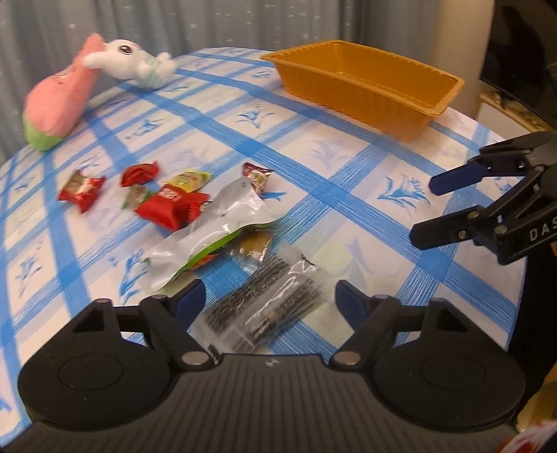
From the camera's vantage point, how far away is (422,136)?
292mm

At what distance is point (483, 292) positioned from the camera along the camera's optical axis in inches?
6.08

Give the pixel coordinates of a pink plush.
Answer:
(59,101)

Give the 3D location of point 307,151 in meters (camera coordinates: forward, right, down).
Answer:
(0.277, 0.039, -0.076)

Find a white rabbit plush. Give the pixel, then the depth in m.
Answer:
(136, 62), 0.375 m

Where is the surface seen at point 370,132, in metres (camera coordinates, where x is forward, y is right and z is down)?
(0.297, 0.123, -0.110)

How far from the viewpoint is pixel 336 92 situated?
0.297 m

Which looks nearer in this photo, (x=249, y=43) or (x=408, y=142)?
(x=408, y=142)

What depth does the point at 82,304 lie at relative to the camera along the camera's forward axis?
0.557 feet

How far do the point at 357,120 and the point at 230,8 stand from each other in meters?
0.733

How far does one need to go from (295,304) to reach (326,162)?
0.530 ft

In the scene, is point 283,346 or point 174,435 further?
point 283,346

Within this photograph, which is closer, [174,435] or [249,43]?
[174,435]

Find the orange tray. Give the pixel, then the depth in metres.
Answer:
(368,87), 0.246 metres

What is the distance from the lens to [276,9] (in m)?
0.836

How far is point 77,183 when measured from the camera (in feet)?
0.763

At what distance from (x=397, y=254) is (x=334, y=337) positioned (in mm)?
84

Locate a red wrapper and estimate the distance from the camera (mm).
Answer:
(173,206), 198 mm

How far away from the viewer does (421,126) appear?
24.4 centimetres

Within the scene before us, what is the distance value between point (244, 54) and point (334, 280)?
23.80 inches

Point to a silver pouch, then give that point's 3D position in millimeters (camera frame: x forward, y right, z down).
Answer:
[216,223], at (189, -40, 2)

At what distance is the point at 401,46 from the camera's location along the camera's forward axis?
3.095 ft
